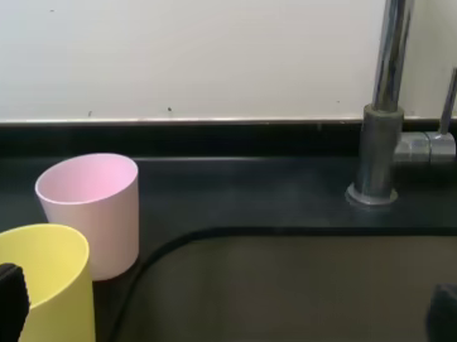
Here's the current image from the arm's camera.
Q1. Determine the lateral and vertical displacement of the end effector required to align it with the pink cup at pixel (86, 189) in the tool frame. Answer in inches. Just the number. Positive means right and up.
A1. -4.7, -4.4

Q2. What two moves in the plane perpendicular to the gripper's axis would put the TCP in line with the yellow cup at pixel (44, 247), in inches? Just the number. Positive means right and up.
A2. -4.7, -4.0

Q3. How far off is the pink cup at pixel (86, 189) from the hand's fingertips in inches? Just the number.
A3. 10.5

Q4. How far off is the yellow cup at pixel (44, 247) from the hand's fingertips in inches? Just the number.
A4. 8.0

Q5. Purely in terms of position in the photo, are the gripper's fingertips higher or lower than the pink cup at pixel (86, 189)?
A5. lower

